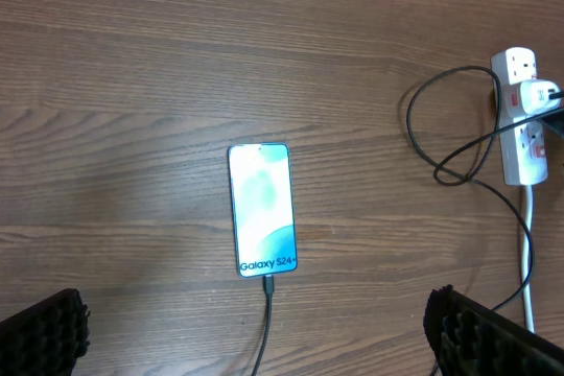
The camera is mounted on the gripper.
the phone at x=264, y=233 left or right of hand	right
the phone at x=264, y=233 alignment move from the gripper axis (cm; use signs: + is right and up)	[2.0, -15.7]
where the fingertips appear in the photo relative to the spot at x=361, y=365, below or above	above
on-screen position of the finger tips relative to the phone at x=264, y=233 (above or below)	below
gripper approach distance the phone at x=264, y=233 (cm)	27.4
